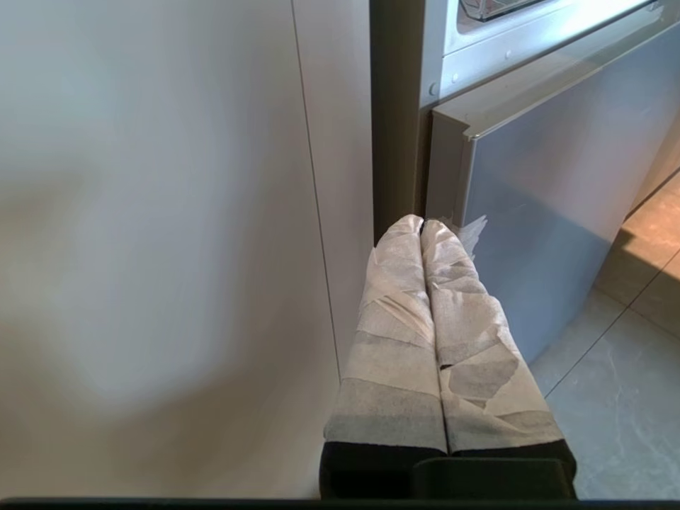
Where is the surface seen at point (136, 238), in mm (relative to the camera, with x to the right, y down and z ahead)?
(-130, -11, 308)

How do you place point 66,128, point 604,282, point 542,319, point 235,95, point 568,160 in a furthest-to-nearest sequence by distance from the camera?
point 604,282
point 542,319
point 568,160
point 235,95
point 66,128

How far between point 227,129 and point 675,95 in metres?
0.74

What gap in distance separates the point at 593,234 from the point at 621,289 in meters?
0.55

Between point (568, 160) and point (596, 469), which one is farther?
point (596, 469)

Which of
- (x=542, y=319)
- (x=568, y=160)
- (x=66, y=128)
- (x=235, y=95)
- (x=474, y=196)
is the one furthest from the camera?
(x=542, y=319)

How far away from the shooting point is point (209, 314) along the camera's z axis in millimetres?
392

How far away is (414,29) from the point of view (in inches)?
14.08

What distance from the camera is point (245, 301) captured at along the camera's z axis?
41.3 cm

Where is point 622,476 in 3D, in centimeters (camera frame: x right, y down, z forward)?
(58.0, 45.6, 90.0)

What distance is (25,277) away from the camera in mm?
275

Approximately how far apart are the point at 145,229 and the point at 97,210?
0.109 feet

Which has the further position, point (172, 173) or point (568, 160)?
point (568, 160)

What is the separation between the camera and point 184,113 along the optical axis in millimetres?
283

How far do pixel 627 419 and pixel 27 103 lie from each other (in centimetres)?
117.1

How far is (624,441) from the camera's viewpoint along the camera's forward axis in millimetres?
948

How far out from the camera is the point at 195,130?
0.962 ft

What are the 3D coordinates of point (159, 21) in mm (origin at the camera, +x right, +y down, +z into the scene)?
(-92, -120, 247)

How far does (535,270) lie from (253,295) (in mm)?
453

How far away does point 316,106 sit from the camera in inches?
13.56

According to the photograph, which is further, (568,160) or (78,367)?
(568,160)

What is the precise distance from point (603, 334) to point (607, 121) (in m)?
0.77

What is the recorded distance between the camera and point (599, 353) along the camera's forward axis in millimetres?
1095
